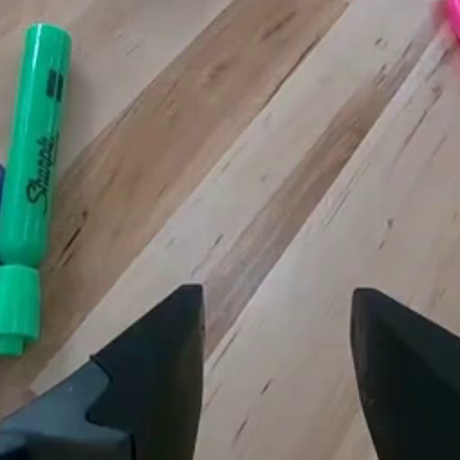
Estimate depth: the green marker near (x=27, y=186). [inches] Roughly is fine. 8 in
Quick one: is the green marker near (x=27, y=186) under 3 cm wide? Yes
